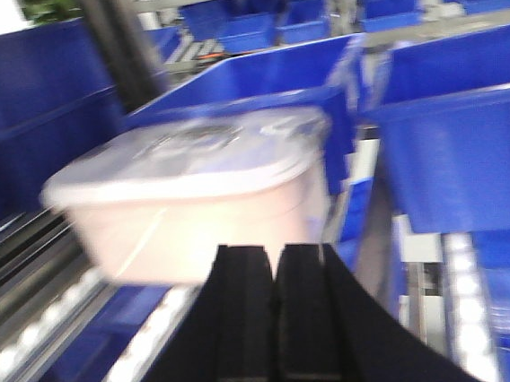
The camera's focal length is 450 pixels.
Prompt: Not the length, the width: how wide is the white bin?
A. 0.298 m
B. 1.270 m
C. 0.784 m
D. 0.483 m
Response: A

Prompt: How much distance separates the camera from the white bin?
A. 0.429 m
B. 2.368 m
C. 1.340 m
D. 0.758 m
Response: A

